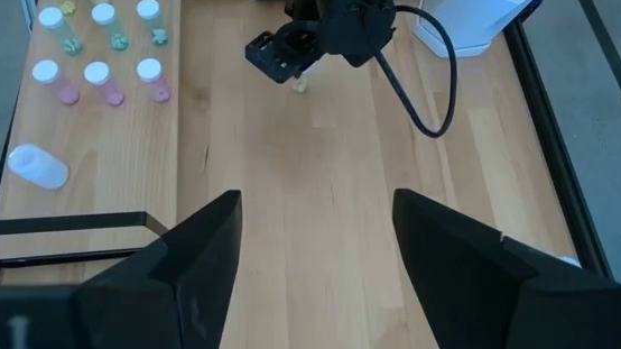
<question>Assuming the round cap seen at [96, 73] stays put, should the small medicine bottle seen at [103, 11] be carried down or up in the picture to reach it?</question>
<answer>down</answer>
<question>Centring the small medicine bottle horizontally in the frame: does it need to travel right or left?</question>
<answer>right</answer>
<question>If the round cap seen at [96, 73] moves right, does it get farther from the gripper?</question>
<answer>No.</answer>
<question>Would going 20 cm forward take the gripper's fingertips beyond the small medicine bottle?</question>
<answer>No.</answer>
